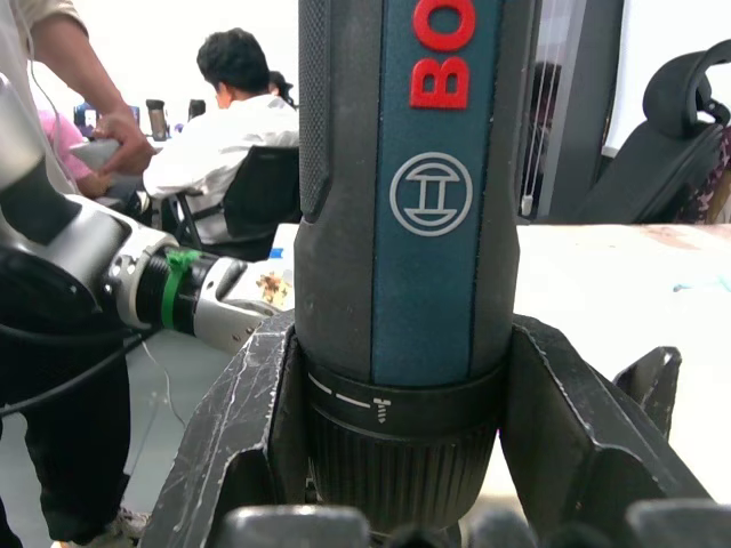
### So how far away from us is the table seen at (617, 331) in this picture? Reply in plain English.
It's roughly 15.9 inches from the lens.

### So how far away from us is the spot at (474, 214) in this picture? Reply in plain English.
It's roughly 2.5 inches from the lens.

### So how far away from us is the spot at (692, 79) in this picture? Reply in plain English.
It's roughly 31.1 inches from the lens.

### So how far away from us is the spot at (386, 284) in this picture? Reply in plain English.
It's roughly 2.6 inches from the lens.

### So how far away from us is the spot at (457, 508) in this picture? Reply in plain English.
It's roughly 3.3 inches from the lens.

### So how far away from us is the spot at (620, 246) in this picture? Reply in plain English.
It's roughly 25.6 inches from the lens.

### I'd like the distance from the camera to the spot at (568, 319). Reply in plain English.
I'd estimate 16.8 inches.

